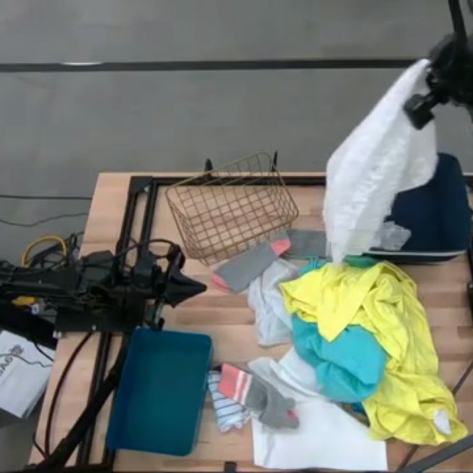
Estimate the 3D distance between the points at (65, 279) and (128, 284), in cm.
14.1
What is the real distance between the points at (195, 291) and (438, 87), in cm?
57.6
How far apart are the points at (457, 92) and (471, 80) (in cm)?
2.5
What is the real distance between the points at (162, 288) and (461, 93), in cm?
63.4
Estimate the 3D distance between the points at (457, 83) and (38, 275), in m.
0.86
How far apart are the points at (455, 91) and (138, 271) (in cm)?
62.4
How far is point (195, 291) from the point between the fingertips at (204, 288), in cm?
1.9
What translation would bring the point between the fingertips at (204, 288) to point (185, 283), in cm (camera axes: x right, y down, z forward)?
-3.7, -1.1, -0.1
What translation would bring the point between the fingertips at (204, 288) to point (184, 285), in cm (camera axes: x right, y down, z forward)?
-4.3, -0.4, 1.0
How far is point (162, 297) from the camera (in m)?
0.82
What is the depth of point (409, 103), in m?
0.64
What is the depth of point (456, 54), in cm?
58.3
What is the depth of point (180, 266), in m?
0.92
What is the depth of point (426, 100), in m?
0.64
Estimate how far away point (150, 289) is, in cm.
81.7
